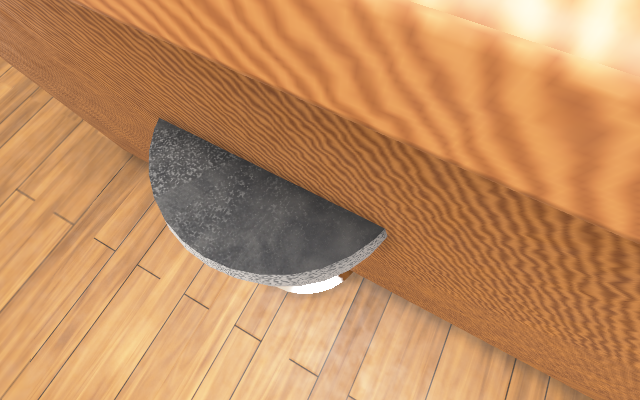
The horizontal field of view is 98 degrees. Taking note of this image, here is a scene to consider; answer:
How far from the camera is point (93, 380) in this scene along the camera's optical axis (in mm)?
836

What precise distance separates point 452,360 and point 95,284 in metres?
1.170

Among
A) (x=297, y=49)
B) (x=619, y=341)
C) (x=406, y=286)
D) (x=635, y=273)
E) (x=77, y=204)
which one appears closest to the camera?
(x=297, y=49)

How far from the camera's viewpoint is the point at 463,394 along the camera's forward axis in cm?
80.7

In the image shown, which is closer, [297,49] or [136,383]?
[297,49]

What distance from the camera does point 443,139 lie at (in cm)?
9.2

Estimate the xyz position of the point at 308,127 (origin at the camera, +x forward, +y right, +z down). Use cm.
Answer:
(25.0, -1.0, -6.5)

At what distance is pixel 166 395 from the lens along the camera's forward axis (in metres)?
0.820

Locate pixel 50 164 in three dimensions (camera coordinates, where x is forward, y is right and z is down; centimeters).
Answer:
(109.1, -105.5, -13.9)

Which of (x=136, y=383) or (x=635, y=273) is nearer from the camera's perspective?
(x=635, y=273)

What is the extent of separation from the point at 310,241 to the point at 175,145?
26.3 cm

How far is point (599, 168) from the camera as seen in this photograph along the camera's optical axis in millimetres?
73

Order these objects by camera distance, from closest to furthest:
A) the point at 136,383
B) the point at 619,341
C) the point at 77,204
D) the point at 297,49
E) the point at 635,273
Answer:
the point at 297,49 → the point at 635,273 → the point at 619,341 → the point at 136,383 → the point at 77,204

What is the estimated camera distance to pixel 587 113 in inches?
2.47

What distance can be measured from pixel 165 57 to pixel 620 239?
0.389 meters

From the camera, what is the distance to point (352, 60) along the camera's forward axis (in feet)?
0.270

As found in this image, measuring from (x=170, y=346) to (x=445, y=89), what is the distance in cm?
105.0

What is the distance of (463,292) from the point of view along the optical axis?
1.561ft

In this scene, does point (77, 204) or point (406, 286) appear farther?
point (77, 204)

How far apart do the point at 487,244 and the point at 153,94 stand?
1.454 ft

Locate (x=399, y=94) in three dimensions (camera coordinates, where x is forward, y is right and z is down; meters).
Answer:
(0.085, 0.024, -0.032)

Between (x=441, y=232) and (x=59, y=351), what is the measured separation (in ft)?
3.865

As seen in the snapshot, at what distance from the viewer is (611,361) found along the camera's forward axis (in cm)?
40.8
